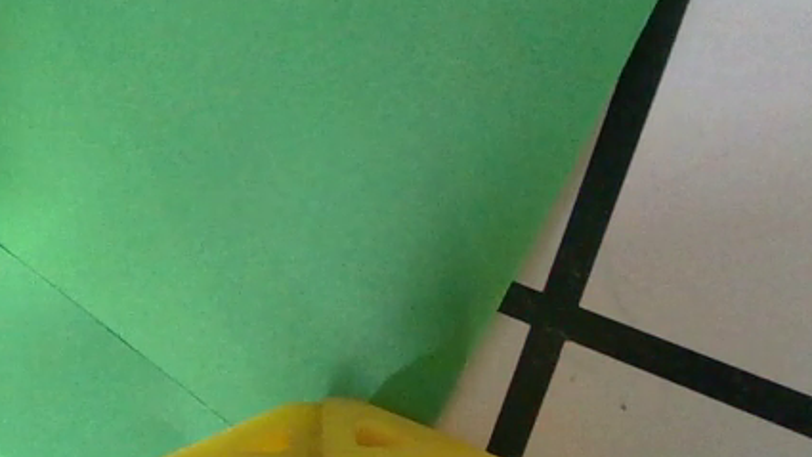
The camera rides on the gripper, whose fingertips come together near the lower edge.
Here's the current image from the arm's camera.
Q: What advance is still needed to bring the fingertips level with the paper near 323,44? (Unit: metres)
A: Approximately 0.021 metres.
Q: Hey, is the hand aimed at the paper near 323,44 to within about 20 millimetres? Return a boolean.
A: False
